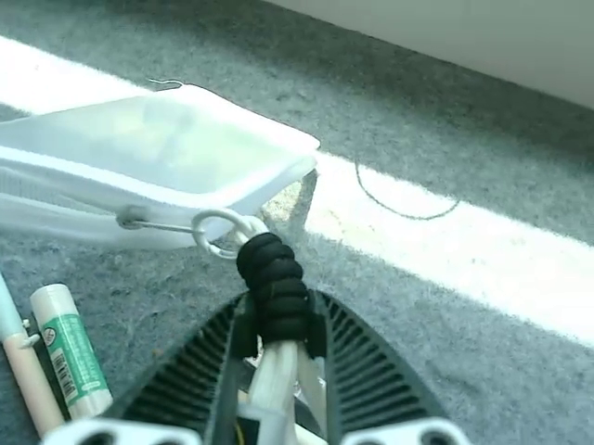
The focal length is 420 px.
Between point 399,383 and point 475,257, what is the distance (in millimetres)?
237

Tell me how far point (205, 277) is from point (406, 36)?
0.33m

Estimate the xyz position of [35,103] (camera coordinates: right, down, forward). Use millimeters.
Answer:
(-212, -94, 327)

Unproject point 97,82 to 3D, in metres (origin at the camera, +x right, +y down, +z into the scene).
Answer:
(-0.174, -0.117, 0.349)

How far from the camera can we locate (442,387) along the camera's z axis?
24.6 cm

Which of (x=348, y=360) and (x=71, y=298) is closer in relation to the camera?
(x=348, y=360)

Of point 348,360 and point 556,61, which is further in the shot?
point 556,61

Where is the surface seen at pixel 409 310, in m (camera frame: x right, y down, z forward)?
(0.066, 0.056, 0.271)

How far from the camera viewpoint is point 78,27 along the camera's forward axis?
38.7 cm

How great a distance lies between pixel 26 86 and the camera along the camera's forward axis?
13.25 inches

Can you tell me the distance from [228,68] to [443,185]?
218mm

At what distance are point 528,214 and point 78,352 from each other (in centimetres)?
32.4

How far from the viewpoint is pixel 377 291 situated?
276 millimetres

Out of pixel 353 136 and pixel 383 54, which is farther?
pixel 383 54

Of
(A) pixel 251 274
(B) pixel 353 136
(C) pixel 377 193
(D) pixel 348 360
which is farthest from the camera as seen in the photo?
(B) pixel 353 136

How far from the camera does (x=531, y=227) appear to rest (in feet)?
1.07

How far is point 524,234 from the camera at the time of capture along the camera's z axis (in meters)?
0.32

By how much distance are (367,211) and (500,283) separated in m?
0.10

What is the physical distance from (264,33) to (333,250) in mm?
253

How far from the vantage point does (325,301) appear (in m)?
0.12

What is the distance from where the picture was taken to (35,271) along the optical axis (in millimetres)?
253

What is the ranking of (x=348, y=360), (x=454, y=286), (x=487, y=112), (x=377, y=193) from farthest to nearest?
(x=487, y=112) > (x=377, y=193) > (x=454, y=286) > (x=348, y=360)

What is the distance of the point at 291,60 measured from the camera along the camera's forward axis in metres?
0.40
